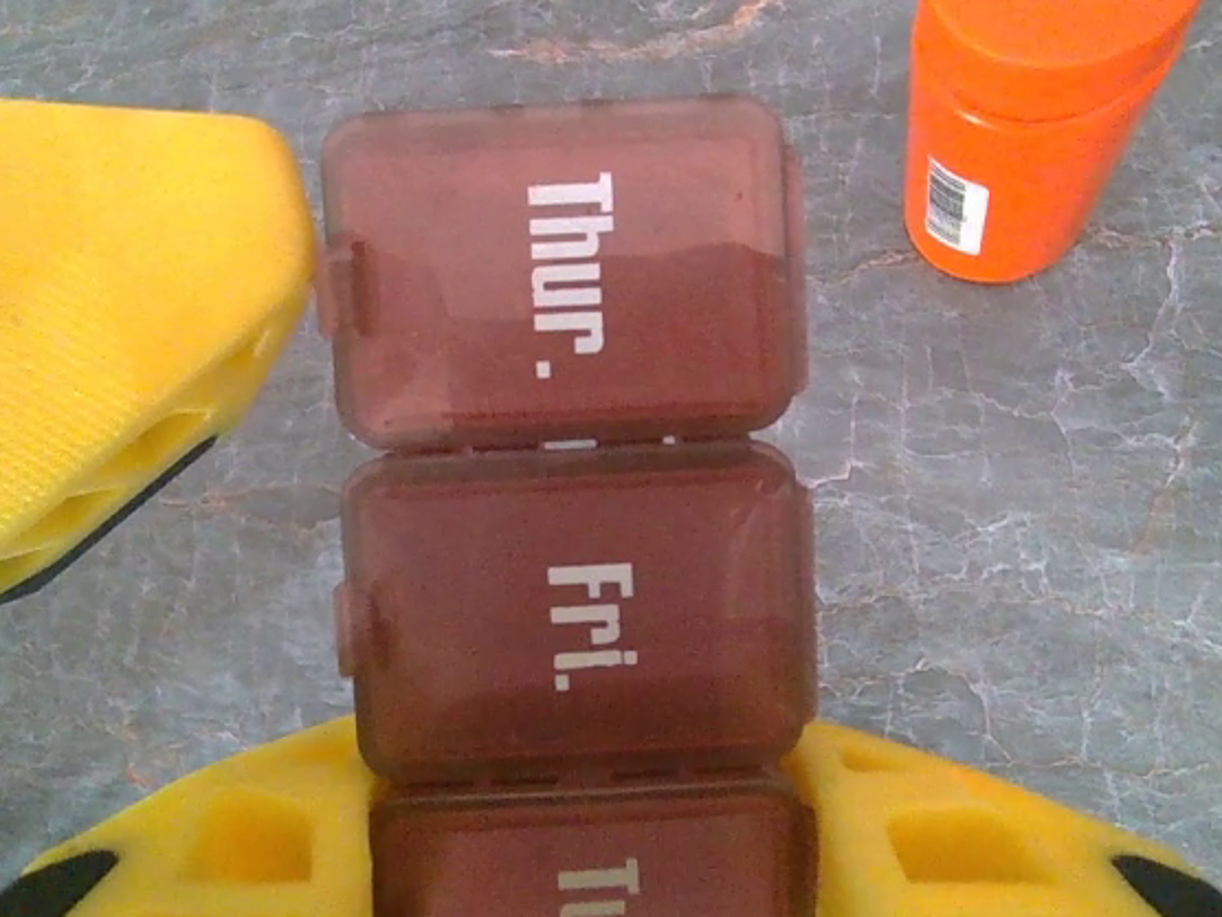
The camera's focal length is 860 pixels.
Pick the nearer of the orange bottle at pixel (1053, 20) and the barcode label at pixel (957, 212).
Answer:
The orange bottle.
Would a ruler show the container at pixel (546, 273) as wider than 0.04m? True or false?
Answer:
False.
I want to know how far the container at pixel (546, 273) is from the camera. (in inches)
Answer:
2.8in.
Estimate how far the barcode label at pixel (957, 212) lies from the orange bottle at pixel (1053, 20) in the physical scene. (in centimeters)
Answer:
6.5cm.
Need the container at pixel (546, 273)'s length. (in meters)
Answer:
0.040m.
